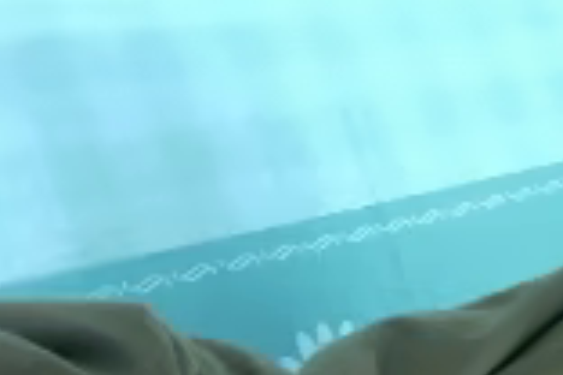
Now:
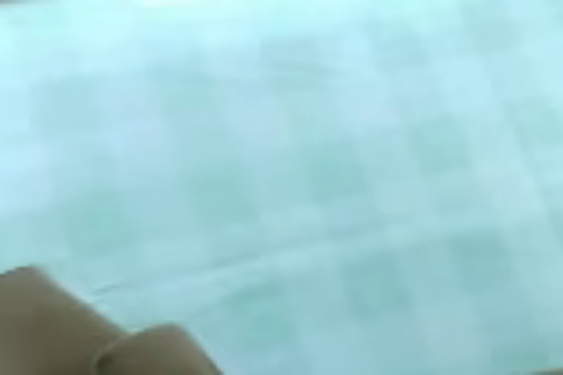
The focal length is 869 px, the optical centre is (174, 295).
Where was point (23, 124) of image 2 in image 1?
out of view
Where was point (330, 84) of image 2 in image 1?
out of view
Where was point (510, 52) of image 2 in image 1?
out of view
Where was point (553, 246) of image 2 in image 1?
[306, 32]
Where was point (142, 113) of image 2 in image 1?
out of view
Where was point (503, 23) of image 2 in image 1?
out of view
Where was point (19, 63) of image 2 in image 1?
out of view
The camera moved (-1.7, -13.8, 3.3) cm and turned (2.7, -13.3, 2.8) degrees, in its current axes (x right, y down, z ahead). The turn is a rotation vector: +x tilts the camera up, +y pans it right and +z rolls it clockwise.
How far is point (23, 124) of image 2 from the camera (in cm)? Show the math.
Same point in image 1: out of view, so can't triangulate
Estimated depth ≈ 51.3 cm
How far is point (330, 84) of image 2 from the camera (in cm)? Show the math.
Same point in image 1: out of view, so can't triangulate
Estimated depth ≈ 56.5 cm
